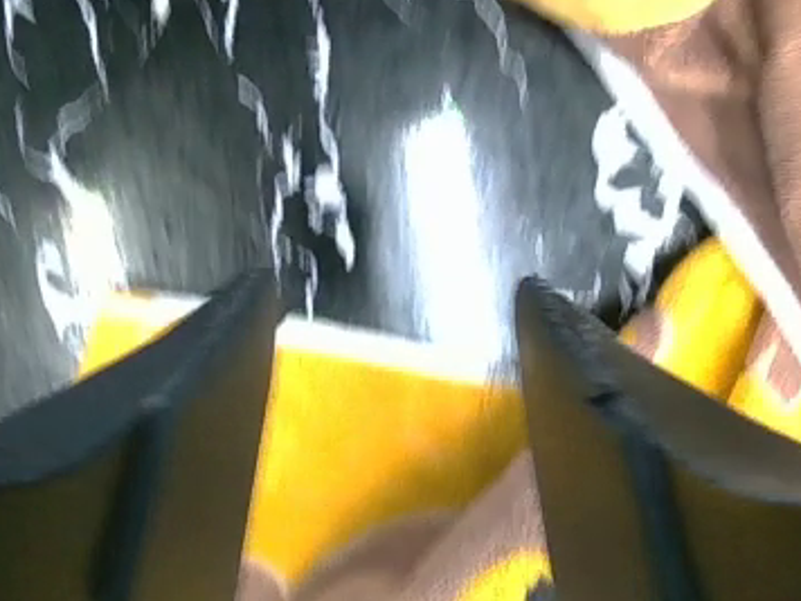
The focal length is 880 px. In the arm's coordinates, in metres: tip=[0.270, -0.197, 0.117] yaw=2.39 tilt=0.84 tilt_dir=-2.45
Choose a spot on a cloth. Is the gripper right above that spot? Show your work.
Cloth: at (790, 68)
Where the gripper would land: (347, 241)
Error right in the image ≈ 0.116 m
Error up in the image ≈ 0.050 m
Image right, in the arm's axes = (cos(yaw), sin(yaw)) = (cos(2.39), sin(2.39)) = (-0.731, 0.683)
Image up, in the arm's axes = (-sin(yaw), cos(yaw)) = (-0.683, -0.731)
Move = error right · image right + error up · image up = 0.116 · (-0.731, 0.683) + 0.050 · (-0.683, -0.731) = (-0.119, 0.043) m
Target = tip + move = (0.270, -0.197) + (-0.119, 0.043) = (0.151, -0.154) m
Length of the move = √((-0.119)² + 0.043²) = 0.127 m
Lined up (within 0.02 m)? 0.127 ≥ 0.02, so no
